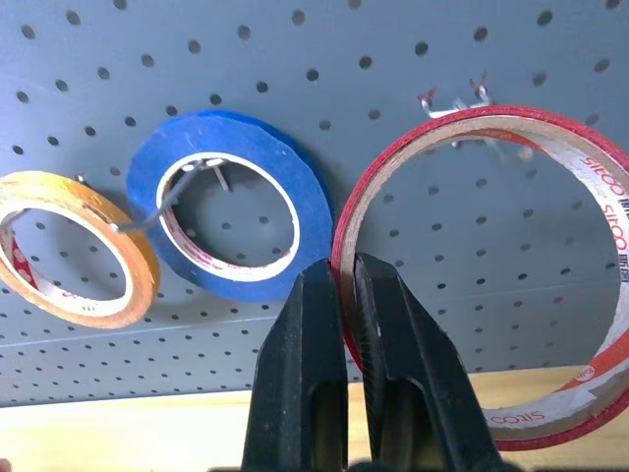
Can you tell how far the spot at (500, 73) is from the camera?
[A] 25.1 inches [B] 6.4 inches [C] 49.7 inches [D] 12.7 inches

[B] 6.4 inches

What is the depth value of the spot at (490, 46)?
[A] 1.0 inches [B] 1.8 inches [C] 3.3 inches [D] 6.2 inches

[D] 6.2 inches

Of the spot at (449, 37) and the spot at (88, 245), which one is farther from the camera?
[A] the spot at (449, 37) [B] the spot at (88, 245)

[B] the spot at (88, 245)

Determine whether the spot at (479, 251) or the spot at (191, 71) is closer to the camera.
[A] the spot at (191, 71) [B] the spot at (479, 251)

[A] the spot at (191, 71)

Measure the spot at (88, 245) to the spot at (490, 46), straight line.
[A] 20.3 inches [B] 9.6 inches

[B] 9.6 inches

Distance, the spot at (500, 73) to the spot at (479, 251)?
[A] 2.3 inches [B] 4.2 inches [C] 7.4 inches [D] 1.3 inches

[B] 4.2 inches

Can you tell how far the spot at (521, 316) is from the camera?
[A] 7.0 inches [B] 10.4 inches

[B] 10.4 inches

